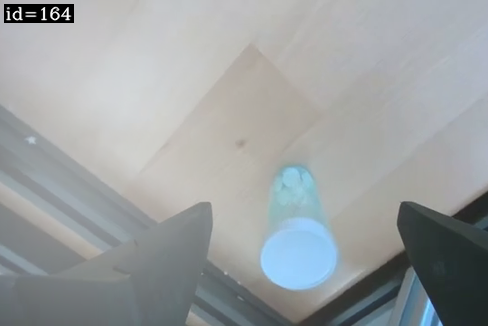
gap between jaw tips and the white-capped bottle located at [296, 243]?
15 mm
